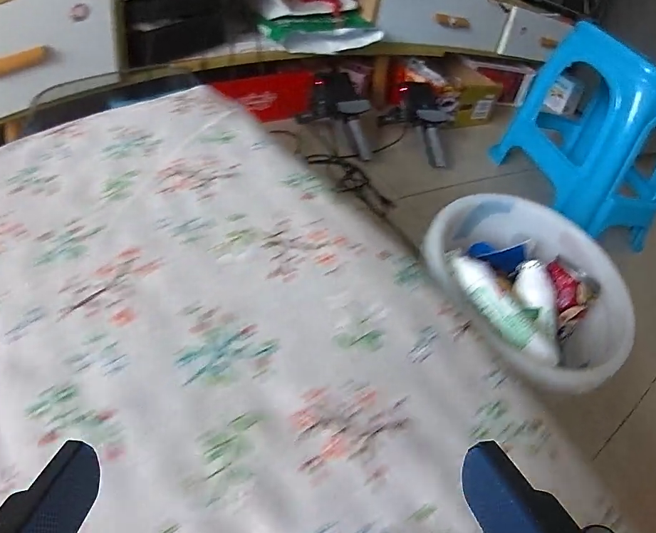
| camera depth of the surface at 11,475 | 14.5 cm |
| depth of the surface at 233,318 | 22.7 cm |
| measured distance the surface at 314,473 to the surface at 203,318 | 10.0 cm |
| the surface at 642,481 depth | 51.0 cm |
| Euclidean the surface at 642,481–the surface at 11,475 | 79.7 cm |
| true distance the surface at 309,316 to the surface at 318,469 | 8.6 cm |
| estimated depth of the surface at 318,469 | 18.0 cm |
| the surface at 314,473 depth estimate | 17.8 cm |
